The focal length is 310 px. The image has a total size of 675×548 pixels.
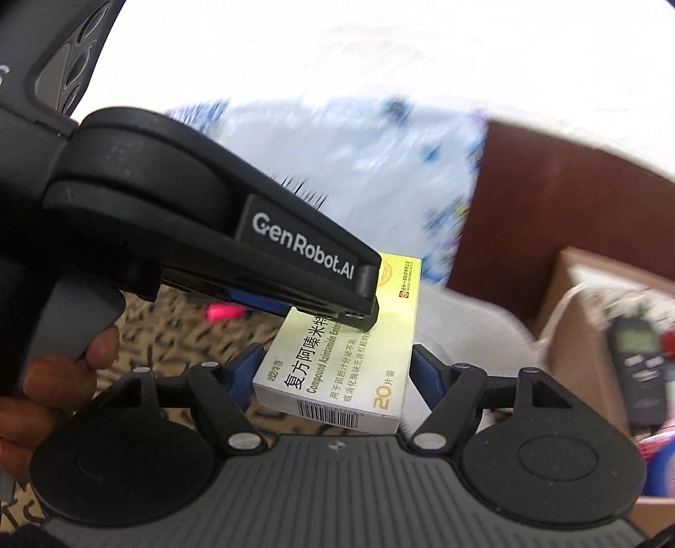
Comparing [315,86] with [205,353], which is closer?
[205,353]

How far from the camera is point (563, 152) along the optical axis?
9.03 inches

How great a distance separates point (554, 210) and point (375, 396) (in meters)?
0.27

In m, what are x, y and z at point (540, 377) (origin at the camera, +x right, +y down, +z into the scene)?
(0.063, 0.032, 0.081)

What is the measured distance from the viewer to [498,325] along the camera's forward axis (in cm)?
24.5

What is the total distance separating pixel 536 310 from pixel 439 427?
0.30m

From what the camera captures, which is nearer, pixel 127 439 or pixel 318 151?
pixel 127 439

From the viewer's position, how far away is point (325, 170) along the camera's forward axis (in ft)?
1.10

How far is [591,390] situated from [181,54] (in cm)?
62.7

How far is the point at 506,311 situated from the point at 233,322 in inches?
11.90

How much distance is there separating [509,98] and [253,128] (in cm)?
30.1

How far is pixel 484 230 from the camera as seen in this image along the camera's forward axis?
292 mm

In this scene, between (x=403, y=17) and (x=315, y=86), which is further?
(x=315, y=86)

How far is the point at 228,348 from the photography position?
29.5 centimetres

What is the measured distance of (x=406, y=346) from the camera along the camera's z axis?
0.404ft

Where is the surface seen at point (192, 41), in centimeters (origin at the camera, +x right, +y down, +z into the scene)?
(-23.4, -37.6, 35.3)

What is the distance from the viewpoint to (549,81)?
0.23 meters

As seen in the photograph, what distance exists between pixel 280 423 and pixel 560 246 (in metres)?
0.31

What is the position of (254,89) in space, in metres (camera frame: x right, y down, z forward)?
(-0.113, -0.250, 0.356)

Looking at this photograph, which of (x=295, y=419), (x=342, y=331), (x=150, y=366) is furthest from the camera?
(x=150, y=366)

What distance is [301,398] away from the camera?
0.10 metres

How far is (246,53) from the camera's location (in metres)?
0.34

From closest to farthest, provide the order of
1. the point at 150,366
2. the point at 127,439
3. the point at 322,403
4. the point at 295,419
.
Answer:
the point at 127,439
the point at 322,403
the point at 295,419
the point at 150,366
